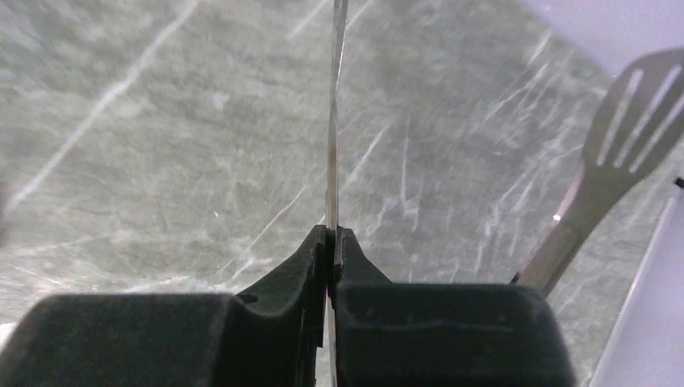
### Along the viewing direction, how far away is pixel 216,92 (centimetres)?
roughly 17.0 cm

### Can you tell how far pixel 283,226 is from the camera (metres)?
roughly 0.187 m

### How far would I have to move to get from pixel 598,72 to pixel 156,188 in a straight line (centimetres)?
roughly 28.4 cm

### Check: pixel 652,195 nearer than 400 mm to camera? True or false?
true

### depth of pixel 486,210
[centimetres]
roughly 22.4 cm

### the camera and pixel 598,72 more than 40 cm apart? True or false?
false

